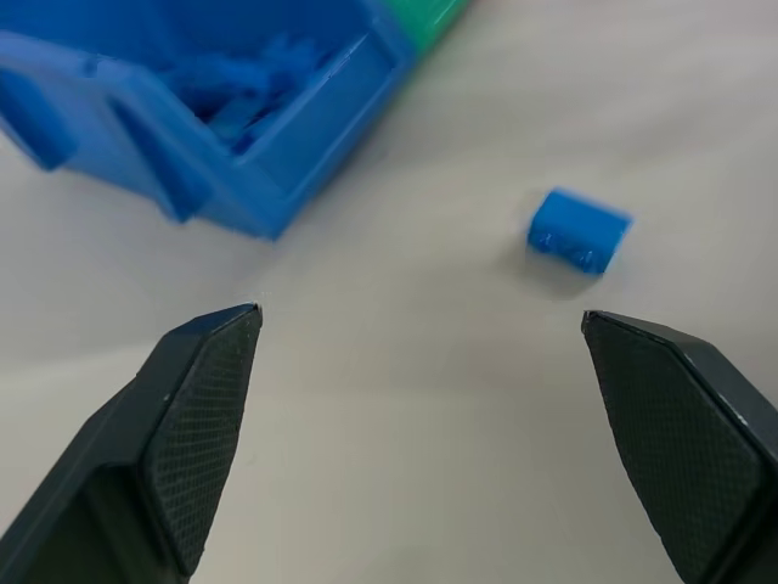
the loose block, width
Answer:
Maybe 0.032 m.
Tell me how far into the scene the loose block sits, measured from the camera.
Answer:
I'd say 0.177 m.
